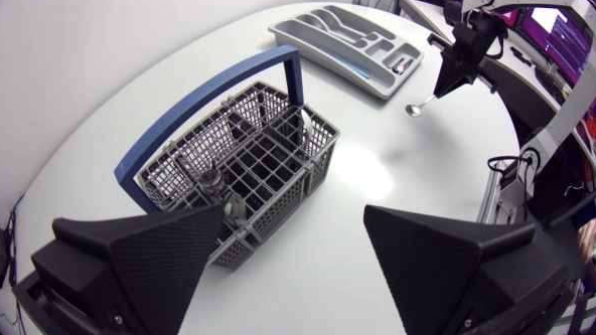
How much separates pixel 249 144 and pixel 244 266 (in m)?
0.176

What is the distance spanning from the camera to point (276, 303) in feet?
0.903

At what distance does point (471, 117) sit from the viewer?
0.455 meters

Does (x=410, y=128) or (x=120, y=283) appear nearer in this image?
(x=120, y=283)

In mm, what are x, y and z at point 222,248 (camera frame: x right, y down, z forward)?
(-70, 78, 199)

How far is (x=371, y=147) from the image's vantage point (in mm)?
402

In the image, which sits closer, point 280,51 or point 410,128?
point 280,51

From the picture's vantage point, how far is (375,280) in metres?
0.291

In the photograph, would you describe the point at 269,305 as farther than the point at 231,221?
Yes

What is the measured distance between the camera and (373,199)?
353 millimetres

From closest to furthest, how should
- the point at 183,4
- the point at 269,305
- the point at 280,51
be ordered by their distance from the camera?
the point at 280,51 → the point at 269,305 → the point at 183,4

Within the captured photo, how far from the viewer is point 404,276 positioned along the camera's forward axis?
0.071m

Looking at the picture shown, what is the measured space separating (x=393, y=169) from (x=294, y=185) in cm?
21.1

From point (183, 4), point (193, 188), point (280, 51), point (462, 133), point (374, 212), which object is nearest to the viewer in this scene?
point (374, 212)

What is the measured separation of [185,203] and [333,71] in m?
0.434

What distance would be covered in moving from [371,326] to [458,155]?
0.370 m

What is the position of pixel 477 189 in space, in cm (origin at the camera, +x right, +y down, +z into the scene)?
(36.6, 5.2, 35.8)

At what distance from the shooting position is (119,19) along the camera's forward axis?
36.1 cm

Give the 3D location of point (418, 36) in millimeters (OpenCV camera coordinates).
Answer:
(441, -465, 644)

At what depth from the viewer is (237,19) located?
2.213 feet

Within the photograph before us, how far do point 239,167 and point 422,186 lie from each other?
31.1cm

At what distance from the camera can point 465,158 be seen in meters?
0.394

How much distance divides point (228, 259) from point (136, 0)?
2.138ft
